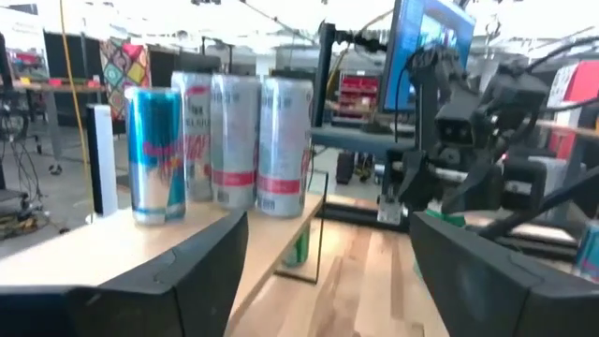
What's the white can at x=284, y=160's width? Report lengths in mm. Roughly is fine. Answer: 54mm
Measure how far the silver can at x=192, y=83 and the white can at x=284, y=160 are from each other. Report lengths in mm. Roughly is fine. Answer: 136mm
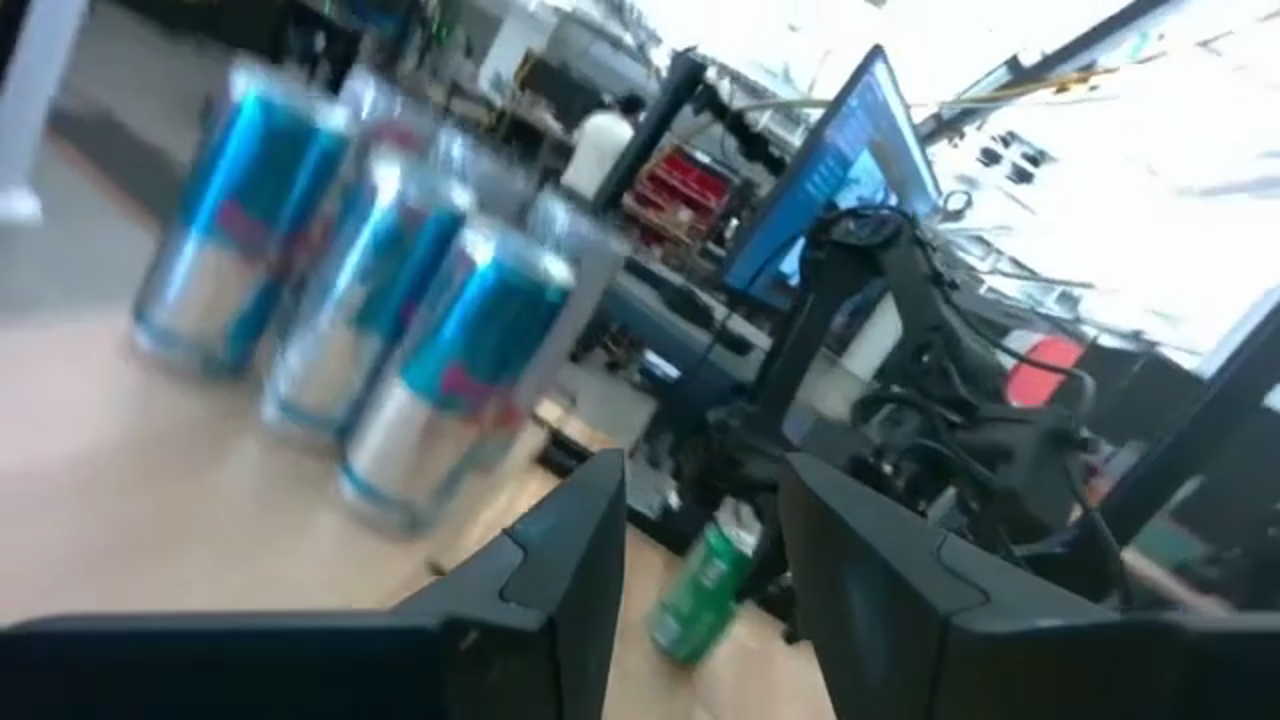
What's the green can at x=695, y=611's width? Report lengths in mm. Roughly is fine. Answer: 56mm
Measure how far the green can at x=695, y=611 and the blue can at x=407, y=207 are from each other. Report lengths in mm. Roughly is fine. Answer: 410mm
